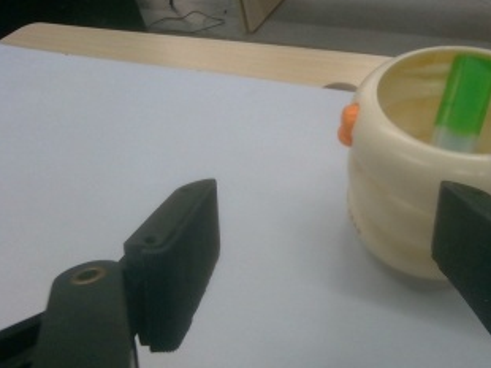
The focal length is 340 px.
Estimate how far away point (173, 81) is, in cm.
36.2
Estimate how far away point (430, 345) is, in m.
0.182
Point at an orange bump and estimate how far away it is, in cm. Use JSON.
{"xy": [349, 124], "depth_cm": 16.5}
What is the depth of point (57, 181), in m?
0.286
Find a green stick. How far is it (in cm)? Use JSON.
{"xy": [463, 99], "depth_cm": 17.3}
